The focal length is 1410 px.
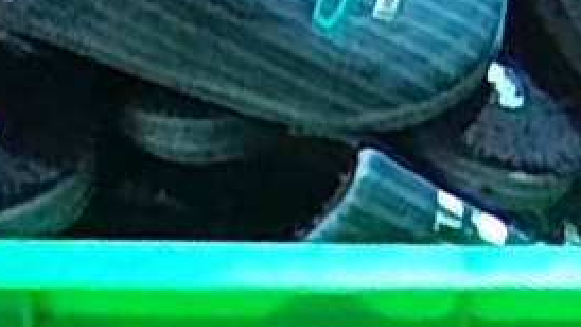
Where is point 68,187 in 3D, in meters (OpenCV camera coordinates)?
(-0.080, 0.009, 0.513)

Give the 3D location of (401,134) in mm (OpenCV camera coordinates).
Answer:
(43, -11, 537)

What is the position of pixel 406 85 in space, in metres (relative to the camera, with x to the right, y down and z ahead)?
(0.043, -0.029, 0.522)

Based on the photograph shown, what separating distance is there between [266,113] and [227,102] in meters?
0.01

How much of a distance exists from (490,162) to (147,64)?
13.7 centimetres

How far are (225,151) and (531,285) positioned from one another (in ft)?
0.44

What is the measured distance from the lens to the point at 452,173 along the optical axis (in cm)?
54.7

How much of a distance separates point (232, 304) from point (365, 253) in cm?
5.1

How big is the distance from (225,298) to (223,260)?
0.01 m

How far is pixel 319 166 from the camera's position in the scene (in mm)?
559

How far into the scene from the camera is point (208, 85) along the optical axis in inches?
20.79

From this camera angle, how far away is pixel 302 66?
0.51 meters

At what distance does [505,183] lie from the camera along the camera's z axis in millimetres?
548

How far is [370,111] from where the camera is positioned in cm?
52.4

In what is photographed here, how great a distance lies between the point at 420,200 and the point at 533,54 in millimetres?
90

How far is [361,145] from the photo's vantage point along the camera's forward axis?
0.54 metres

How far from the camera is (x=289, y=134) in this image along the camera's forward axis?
0.55 meters

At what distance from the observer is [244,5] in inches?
19.78
